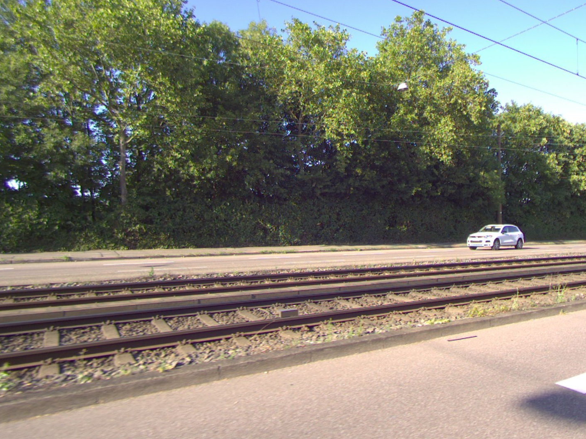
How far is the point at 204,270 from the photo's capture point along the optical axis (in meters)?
12.4

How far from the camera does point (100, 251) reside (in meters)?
20.0

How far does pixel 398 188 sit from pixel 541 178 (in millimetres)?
21897

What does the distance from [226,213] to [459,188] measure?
2217cm

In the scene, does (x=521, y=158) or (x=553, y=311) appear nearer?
(x=553, y=311)

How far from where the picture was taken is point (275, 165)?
29.2 m

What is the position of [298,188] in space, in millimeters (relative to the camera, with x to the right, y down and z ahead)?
(372, -2078, 28437)

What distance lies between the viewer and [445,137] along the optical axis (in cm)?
2949

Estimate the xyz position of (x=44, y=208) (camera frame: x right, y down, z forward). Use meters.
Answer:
(-12.88, -0.57, 21.58)

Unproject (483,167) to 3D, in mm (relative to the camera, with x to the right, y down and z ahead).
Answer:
(18716, -4922, 39078)

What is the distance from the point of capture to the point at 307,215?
29.5m

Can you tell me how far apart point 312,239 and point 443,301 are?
2224cm

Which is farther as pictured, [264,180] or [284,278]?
[264,180]

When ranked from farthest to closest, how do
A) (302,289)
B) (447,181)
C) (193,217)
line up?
(447,181), (193,217), (302,289)

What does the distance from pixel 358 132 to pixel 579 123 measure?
35.3 m

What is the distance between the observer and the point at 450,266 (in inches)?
461

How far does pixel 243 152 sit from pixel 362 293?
19.4m

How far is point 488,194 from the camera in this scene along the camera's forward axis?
37722 mm

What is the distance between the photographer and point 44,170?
2047 cm

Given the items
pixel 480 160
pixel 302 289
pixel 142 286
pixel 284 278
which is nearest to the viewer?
pixel 302 289

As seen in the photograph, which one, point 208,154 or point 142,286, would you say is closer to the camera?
point 142,286

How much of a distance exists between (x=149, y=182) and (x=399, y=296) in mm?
19953

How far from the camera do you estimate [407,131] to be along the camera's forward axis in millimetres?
30657
